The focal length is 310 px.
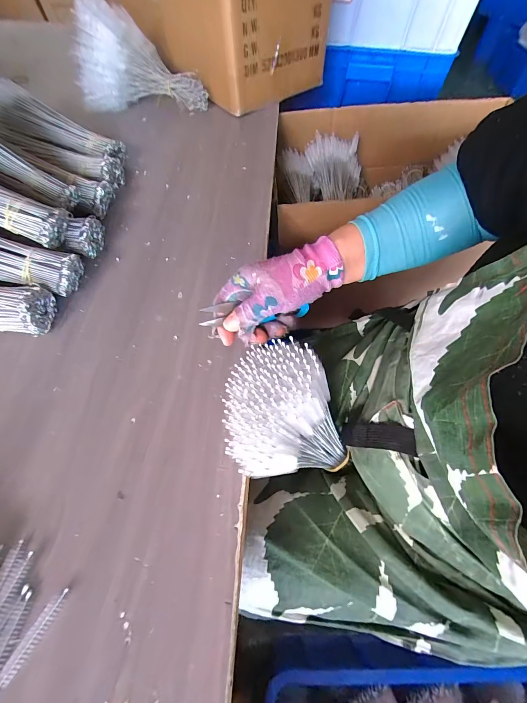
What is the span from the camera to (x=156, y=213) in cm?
46.0

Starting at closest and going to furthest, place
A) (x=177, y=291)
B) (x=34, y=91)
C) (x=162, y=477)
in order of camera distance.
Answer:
(x=162, y=477) < (x=177, y=291) < (x=34, y=91)

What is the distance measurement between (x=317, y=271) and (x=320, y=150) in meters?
0.516

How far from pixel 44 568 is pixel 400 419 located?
319mm

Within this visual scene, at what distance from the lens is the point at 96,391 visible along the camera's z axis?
327 millimetres

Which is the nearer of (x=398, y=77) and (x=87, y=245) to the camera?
(x=87, y=245)

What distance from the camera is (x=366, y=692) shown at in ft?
1.812

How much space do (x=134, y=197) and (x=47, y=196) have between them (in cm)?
13.1

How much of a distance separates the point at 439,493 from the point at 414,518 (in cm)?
6.2

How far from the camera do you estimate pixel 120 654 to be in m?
0.233

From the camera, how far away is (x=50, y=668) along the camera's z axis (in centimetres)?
22.8

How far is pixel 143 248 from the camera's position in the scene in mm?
426

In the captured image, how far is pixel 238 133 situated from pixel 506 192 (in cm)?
49.5

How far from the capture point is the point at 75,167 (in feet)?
1.481

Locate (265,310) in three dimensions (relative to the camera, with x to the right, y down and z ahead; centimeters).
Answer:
(0.3, -4.1, 29.8)

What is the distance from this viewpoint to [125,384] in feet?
1.086

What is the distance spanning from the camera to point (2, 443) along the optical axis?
0.994 feet

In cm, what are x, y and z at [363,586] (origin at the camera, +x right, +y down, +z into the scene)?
(9.7, 22.3, 30.6)

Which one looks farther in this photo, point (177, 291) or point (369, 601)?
point (177, 291)

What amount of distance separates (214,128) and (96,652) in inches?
28.83

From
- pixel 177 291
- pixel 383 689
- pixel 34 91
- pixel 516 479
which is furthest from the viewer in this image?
pixel 34 91

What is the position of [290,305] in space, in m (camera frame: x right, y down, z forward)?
(0.027, -0.045, 0.296)

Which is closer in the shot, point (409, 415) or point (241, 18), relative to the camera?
point (409, 415)
